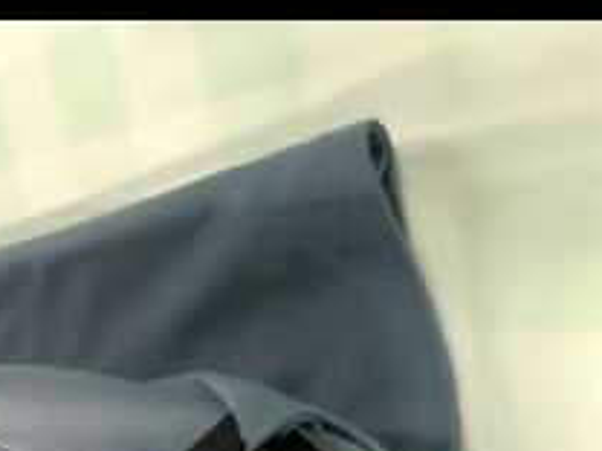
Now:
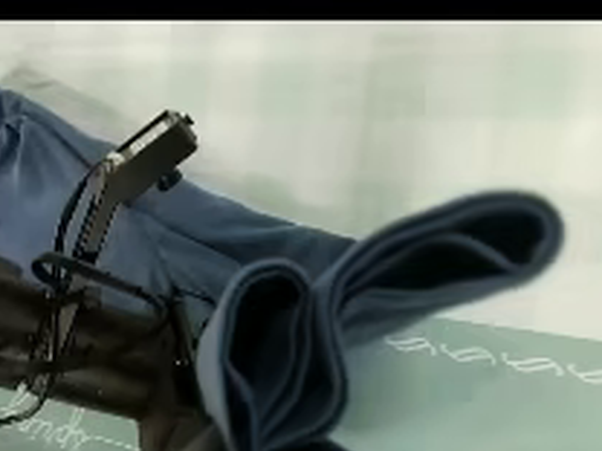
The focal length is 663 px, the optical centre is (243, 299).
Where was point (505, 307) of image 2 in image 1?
out of view
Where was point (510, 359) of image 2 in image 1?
out of view
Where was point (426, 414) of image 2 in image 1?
out of view
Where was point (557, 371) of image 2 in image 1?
out of view
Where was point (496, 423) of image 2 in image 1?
out of view
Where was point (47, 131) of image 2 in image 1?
out of view
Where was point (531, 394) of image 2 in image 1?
out of view
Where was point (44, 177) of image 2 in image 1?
out of view
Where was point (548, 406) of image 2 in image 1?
out of view
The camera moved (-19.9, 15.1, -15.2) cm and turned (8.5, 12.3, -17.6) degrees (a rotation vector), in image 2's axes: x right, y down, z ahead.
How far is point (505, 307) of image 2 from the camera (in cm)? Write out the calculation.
Same point in image 1: out of view, so can't triangulate
Depth by eye: about 39.1 cm
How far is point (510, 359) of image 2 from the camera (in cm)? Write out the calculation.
Same point in image 1: out of view, so can't triangulate
Depth by eye: about 39.0 cm
